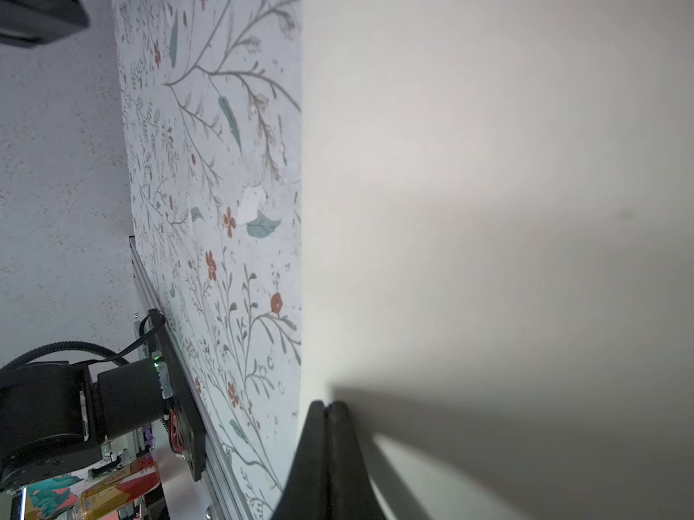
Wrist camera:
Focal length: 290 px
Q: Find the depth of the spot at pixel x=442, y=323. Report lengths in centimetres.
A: 6.5 centimetres.
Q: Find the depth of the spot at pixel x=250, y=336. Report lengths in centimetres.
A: 14.7 centimetres.
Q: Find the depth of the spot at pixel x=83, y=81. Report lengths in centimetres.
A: 39.3 centimetres.
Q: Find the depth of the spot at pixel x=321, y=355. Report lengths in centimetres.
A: 10.1 centimetres.
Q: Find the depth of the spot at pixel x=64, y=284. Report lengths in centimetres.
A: 47.0 centimetres.
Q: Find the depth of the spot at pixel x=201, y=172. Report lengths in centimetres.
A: 17.0 centimetres.
